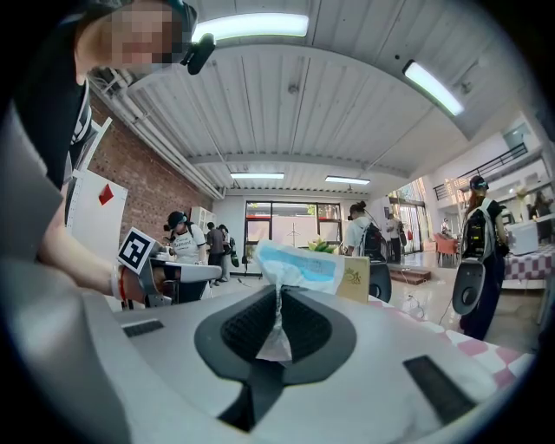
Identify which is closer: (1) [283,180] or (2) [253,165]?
(2) [253,165]

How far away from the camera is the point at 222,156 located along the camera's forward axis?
8.422 ft

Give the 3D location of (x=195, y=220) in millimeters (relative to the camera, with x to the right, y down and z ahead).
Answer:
(-2106, 60, 3020)

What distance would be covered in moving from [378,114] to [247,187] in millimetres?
4005

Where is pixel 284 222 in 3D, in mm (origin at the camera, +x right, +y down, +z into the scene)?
(204, 137, 4407)

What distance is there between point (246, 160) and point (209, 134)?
93.3 cm

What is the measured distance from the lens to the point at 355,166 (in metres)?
2.68

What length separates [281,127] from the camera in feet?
6.41

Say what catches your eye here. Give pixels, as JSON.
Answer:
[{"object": "white-and-blue soft plastic packet", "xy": [297, 265]}]

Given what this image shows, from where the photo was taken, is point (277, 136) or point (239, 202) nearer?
point (277, 136)

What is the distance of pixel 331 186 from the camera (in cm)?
418.9

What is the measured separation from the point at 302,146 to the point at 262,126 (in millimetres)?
887

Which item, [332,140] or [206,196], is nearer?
[332,140]

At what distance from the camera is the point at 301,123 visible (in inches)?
72.52

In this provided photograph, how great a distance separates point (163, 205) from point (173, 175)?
2.290 feet

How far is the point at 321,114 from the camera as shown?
1637 millimetres

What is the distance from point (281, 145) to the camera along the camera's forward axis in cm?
238.2

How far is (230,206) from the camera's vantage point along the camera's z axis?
4.45 m
